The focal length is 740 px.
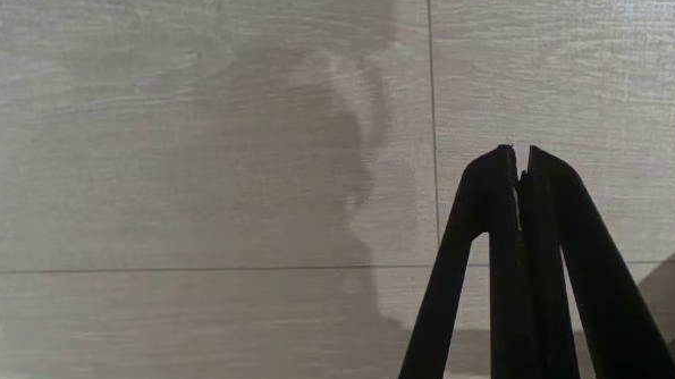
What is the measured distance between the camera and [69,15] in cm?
45.3

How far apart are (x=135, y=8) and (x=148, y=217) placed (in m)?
0.132

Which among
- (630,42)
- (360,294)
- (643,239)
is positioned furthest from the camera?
(360,294)

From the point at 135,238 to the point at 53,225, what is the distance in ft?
0.175

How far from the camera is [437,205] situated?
1.504 ft

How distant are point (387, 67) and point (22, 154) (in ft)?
0.777

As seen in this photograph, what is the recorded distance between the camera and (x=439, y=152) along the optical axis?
44.5cm

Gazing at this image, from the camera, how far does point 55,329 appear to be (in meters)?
0.542

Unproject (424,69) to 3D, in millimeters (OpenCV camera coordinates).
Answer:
(52, -70, 428)

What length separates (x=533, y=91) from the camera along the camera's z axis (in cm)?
42.1

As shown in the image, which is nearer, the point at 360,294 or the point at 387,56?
the point at 387,56

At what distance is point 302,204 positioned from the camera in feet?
1.555

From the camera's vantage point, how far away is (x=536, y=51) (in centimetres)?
41.3

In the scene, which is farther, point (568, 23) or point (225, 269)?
point (225, 269)

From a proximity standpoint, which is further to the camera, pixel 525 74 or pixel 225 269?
pixel 225 269

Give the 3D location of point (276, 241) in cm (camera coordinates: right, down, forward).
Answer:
(-3.7, 3.3, 48.7)

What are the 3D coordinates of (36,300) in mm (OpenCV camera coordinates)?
(-200, 75, 535)

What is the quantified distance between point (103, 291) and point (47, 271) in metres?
0.039

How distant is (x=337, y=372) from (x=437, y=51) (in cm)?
23.5

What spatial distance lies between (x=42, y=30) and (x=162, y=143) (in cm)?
9.1

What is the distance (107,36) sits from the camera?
0.454 meters

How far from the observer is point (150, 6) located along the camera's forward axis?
1.451 feet

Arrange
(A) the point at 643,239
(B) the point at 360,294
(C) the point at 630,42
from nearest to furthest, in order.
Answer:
1. (C) the point at 630,42
2. (A) the point at 643,239
3. (B) the point at 360,294
